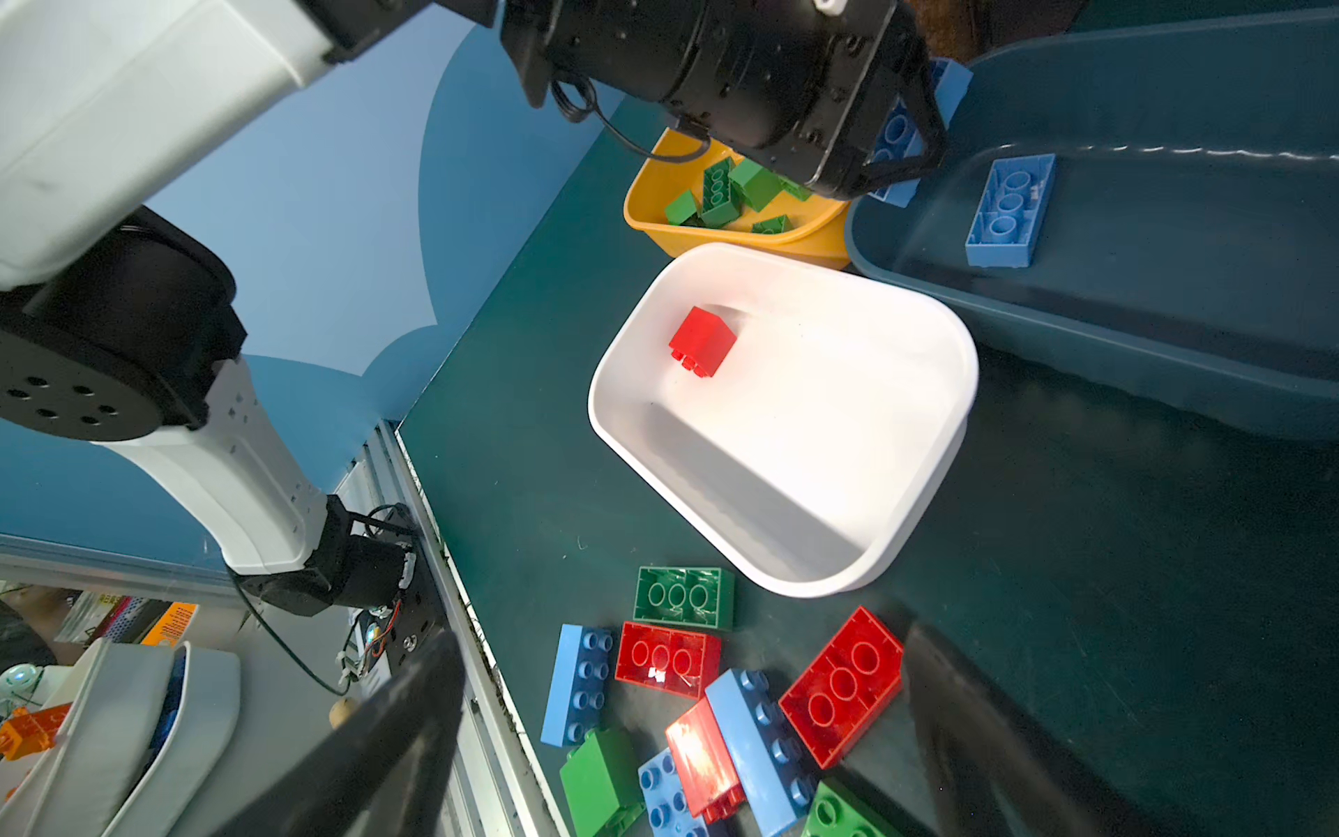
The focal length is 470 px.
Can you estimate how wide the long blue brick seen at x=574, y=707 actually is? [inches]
Somewhere near 1.4 inches.
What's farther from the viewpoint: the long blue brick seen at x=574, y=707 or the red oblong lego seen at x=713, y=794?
The long blue brick is farther.
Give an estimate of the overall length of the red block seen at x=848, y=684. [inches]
I make the red block seen at x=848, y=684 about 2.5 inches.
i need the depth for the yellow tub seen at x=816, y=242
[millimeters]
327 millimeters.
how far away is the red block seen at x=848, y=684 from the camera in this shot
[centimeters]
I'd say 23.2 centimeters.
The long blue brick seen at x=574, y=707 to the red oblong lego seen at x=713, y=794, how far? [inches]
Straight line: 4.2 inches.
